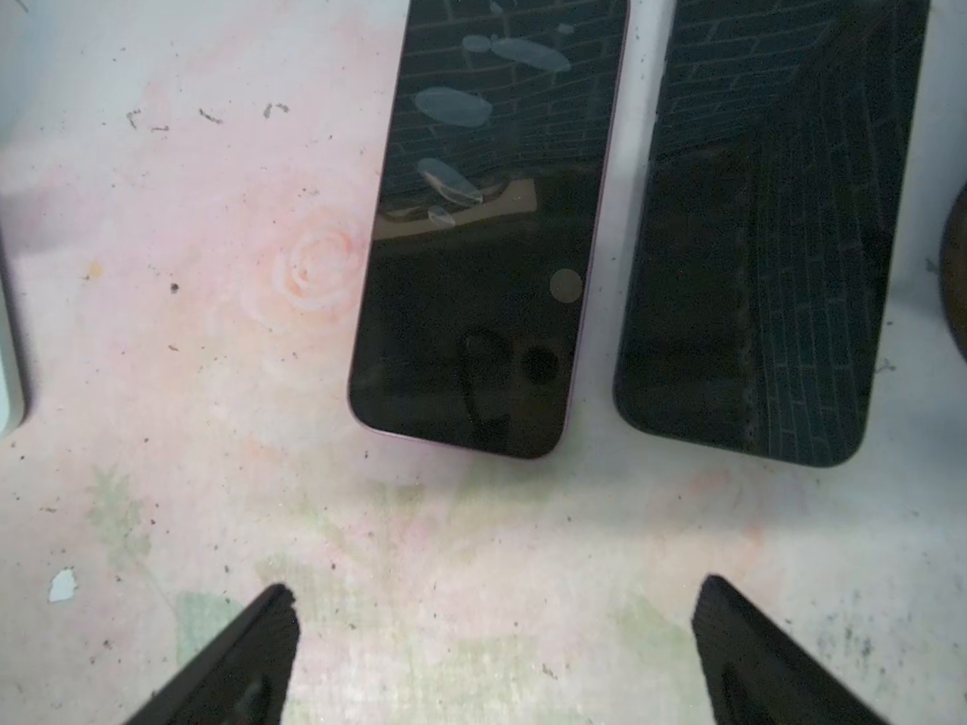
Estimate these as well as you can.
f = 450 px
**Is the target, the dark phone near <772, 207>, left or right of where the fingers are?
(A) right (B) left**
(A)

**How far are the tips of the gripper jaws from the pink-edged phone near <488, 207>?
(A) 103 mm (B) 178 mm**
(A)

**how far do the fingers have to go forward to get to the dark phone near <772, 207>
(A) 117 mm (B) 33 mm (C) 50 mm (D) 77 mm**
(D)

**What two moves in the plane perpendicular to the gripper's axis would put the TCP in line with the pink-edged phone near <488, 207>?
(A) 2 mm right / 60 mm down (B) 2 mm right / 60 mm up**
(B)

